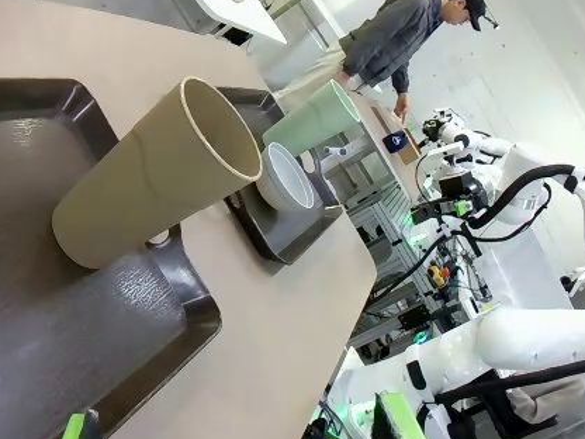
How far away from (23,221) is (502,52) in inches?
209.44

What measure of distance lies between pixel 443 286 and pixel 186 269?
220.7 cm

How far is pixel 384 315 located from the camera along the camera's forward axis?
2.735 m

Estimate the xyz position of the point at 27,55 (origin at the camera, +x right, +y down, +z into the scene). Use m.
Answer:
(-0.272, -0.173, 0.462)

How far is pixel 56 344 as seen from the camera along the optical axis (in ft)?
1.079

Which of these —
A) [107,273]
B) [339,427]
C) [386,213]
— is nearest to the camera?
[107,273]

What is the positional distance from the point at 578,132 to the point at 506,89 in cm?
88.4

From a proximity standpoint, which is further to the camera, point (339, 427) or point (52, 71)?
point (339, 427)

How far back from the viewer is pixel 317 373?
25.32 inches

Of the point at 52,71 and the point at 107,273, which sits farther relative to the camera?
the point at 52,71

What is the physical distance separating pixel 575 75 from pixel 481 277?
309.7 centimetres

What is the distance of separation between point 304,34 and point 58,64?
3.937 meters

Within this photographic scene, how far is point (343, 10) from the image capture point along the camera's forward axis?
405.6cm

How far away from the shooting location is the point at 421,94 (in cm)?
519.9

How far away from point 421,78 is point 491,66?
0.760 meters

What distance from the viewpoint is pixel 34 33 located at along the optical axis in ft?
1.604

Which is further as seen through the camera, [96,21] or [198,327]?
[96,21]

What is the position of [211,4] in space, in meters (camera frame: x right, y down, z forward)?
(-0.192, -0.519, 1.151)

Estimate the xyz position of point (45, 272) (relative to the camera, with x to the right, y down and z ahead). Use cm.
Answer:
(-18.6, 3.8, 35.3)

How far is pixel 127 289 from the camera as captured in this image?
0.422m

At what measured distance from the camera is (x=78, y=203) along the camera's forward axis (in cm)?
36.4

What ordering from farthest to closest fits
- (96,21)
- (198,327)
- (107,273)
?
1. (96,21)
2. (198,327)
3. (107,273)

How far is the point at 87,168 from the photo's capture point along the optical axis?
458mm
